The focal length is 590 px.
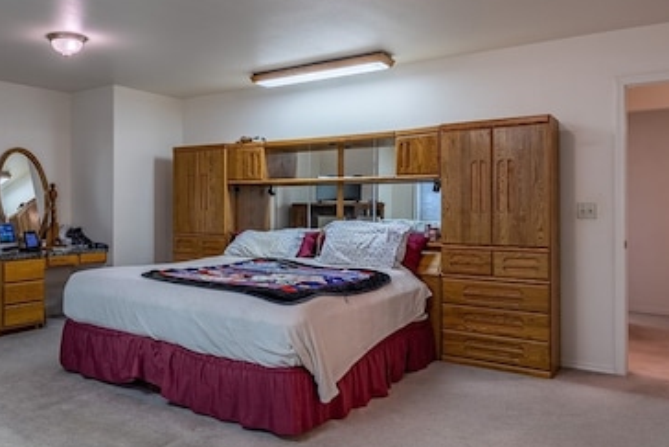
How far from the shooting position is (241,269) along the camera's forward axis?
448 cm

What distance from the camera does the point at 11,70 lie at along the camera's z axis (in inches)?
210

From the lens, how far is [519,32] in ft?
15.4

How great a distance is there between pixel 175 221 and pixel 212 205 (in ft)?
1.81

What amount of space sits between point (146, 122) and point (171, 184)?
2.68ft

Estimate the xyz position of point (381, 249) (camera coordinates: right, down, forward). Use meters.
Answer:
(0.36, 0.22, 4.95)

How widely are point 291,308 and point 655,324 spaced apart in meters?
5.06

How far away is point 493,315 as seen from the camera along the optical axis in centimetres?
469

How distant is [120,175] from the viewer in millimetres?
6200

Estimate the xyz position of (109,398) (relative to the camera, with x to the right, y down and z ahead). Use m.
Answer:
(-1.45, 1.12, 3.61)

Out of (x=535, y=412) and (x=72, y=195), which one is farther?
(x=72, y=195)

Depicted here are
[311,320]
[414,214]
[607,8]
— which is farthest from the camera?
[414,214]

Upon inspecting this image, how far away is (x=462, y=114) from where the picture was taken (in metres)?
5.31

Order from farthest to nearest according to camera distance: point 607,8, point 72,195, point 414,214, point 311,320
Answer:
point 72,195 > point 414,214 > point 607,8 > point 311,320

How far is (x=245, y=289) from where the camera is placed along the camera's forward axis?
3.49m

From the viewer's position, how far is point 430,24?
443 centimetres

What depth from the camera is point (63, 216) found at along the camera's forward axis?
6404 mm

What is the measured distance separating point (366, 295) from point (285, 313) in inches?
35.0

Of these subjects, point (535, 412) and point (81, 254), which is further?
point (81, 254)

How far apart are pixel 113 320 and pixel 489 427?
7.99ft

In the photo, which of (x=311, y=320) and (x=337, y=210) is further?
(x=337, y=210)

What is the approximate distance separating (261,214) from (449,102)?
216cm

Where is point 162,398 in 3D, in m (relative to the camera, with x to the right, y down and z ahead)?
(-1.10, 1.11, 3.63)
